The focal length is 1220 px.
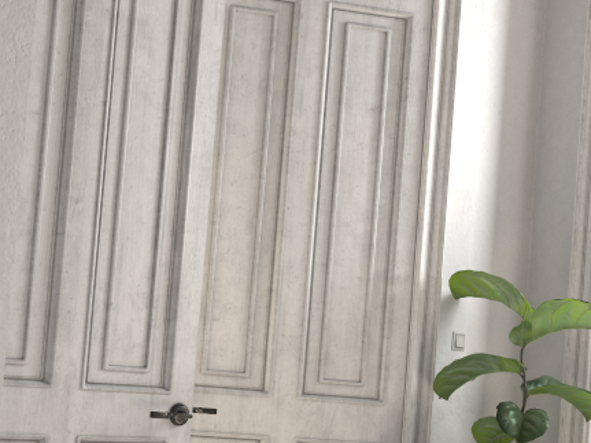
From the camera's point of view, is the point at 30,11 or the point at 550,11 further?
the point at 550,11

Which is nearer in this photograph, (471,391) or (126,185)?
(126,185)

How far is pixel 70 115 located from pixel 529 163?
2.37 meters

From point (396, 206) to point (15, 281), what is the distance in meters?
1.81

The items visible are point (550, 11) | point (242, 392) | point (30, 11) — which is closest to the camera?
point (30, 11)

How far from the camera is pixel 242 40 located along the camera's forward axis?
16.2ft

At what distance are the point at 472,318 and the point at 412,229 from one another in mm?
516

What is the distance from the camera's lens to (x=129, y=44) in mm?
4214

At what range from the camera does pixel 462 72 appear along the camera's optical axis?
5304 mm

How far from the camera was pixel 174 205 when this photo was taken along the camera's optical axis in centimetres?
432

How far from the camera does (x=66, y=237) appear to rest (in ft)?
13.1

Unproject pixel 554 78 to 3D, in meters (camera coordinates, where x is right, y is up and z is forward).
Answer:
(1.14, 0.63, 5.60)

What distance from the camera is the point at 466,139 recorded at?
5.31 m

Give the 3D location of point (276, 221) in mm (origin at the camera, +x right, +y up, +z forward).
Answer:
(-80, -1, 4933)

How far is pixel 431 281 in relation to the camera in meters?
5.11

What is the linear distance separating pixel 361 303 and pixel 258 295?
1.44 ft

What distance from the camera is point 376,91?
5.12m

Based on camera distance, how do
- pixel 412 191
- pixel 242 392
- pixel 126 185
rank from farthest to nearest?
pixel 412 191
pixel 242 392
pixel 126 185

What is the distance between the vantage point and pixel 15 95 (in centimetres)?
386

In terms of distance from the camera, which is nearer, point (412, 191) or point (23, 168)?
point (23, 168)

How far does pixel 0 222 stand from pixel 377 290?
70.8 inches

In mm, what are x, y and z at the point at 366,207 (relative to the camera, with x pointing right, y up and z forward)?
(288, 54, 5066)

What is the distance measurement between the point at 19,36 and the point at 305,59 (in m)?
1.46
